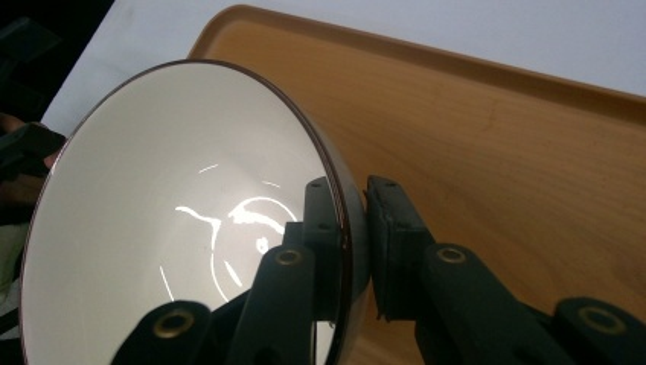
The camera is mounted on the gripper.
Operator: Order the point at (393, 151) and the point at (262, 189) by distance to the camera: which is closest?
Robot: point at (262, 189)
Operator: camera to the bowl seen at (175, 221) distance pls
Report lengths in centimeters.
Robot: 16.7
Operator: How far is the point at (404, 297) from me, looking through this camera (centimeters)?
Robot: 7.4
